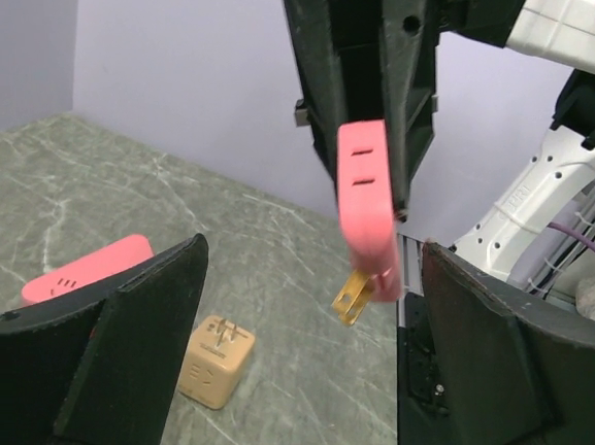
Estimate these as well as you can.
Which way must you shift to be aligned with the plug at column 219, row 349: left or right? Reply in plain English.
The lateral correction needed for the plug at column 219, row 349 is to the left.
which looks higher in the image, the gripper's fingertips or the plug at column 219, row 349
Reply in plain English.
The gripper's fingertips are higher in the image.
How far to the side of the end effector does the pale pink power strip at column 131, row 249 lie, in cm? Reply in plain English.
Lining my fingers up with the pale pink power strip at column 131, row 249 takes a sideways move of 22.6 cm left.
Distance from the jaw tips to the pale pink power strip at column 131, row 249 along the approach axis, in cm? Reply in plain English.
In the gripper's forward direction, the gap from the tips to the pale pink power strip at column 131, row 249 measures 16.9 cm.
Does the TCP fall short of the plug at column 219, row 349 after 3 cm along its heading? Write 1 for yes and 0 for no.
1
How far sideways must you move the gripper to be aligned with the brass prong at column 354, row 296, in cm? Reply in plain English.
The horizontal offset in the image from the tool tip to the brass prong at column 354, row 296 is 1.5 cm right.
